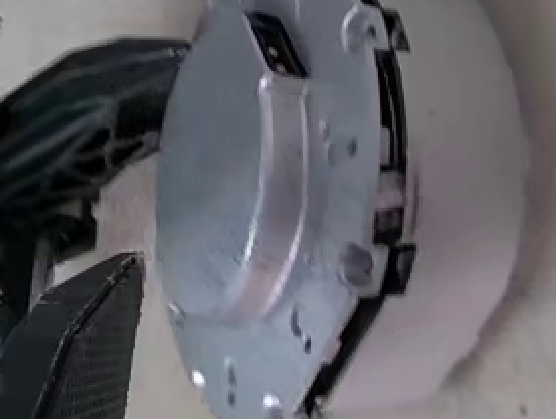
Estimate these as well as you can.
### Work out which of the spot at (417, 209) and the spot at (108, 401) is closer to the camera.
The spot at (108, 401)

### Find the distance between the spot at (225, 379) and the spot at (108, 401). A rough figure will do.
52 mm

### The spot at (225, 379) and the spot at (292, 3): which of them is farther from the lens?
The spot at (225, 379)

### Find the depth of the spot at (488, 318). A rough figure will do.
131 mm

